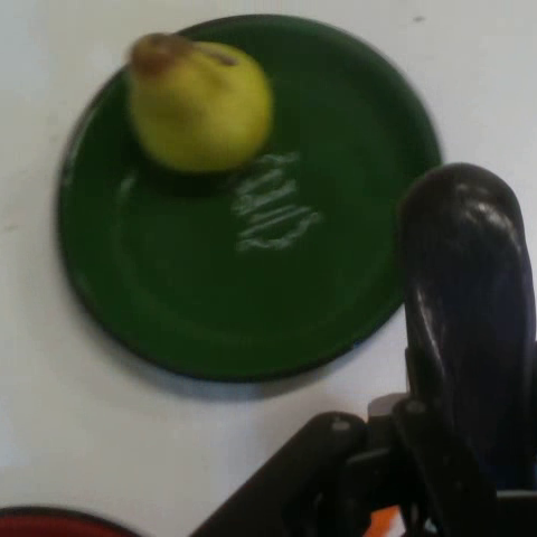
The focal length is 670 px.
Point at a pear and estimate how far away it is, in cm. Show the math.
Position in the image: (199, 103)
Endpoints: (126, 103), (272, 103)
Size in the image = 272 - 126 = 146 px
Real size: about 8.0 cm
Distance from the camera = focal length * real size / size in the image = 670 * 8.0 / 146 = 36.7 cm
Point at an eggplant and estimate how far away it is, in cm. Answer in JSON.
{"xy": [465, 303], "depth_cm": 16.1}
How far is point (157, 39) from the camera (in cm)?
35.2
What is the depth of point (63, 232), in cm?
38.3
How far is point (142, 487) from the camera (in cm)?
36.7
